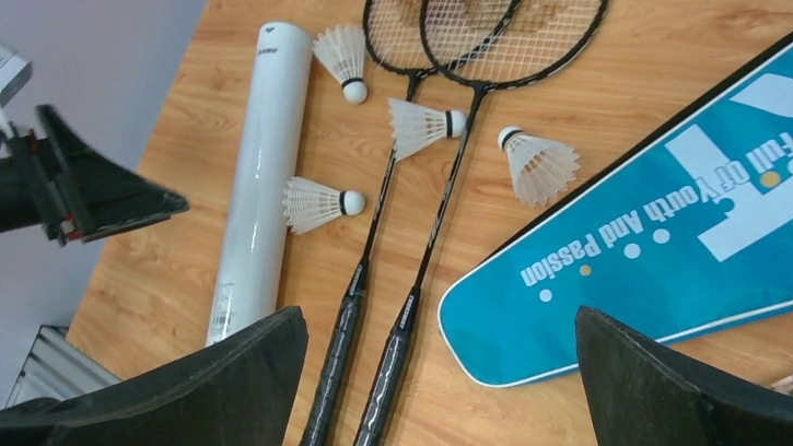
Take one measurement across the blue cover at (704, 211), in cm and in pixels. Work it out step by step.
Actual size ≈ 16.3 cm
Endpoints: (652, 136), (776, 313)
Size in pixels = √((776 - 652)² + (313 - 136)²) = 216 px
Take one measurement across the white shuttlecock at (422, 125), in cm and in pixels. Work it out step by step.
Actual size ≈ 7.2 cm
Endpoints: (393, 129), (465, 121)
Size in pixels = √((465 - 393)² + (129 - 121)²) = 72 px
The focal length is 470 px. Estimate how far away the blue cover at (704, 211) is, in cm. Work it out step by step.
Depth = focal length · actual size / size in pixels = 470 · 16.3 / 216 = 35.5 cm
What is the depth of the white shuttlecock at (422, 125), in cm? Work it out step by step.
Depth = focal length · actual size / size in pixels = 470 · 7.2 / 72 = 47.0 cm
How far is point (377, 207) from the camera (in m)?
0.50
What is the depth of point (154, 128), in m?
0.71
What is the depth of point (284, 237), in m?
0.53
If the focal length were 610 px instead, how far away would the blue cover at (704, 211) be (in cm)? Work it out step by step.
Depth = focal length · actual size / size in pixels = 610 · 16.3 / 216 = 46.0 cm
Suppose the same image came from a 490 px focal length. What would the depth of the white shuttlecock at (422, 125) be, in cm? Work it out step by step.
Depth = focal length · actual size / size in pixels = 490 · 7.2 / 72 = 49.0 cm
